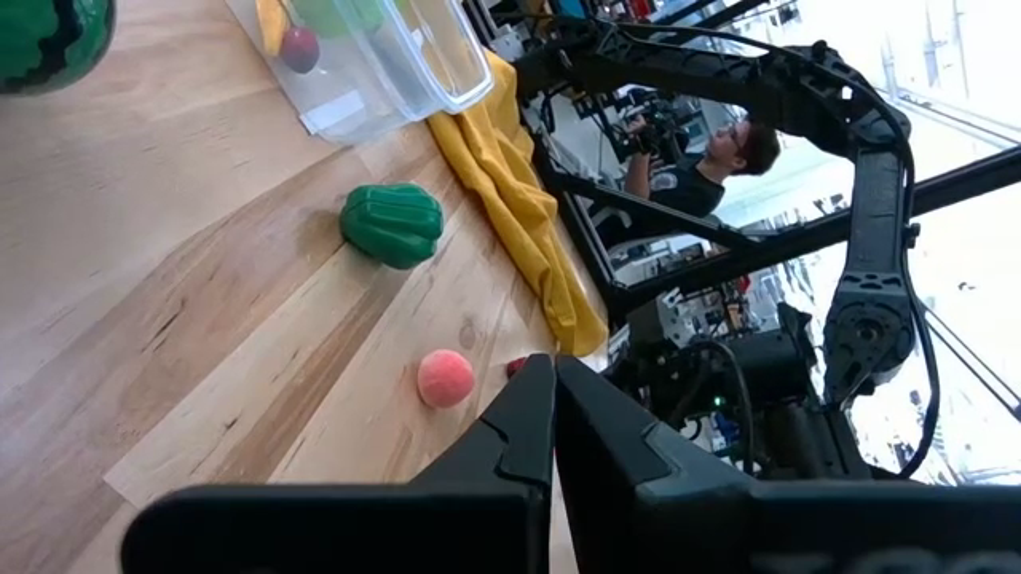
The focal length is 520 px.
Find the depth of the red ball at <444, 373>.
30.1 cm
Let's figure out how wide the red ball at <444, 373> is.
3.2 cm
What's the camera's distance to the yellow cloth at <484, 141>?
50.2 cm
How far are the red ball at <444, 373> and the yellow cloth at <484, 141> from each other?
28.0 cm
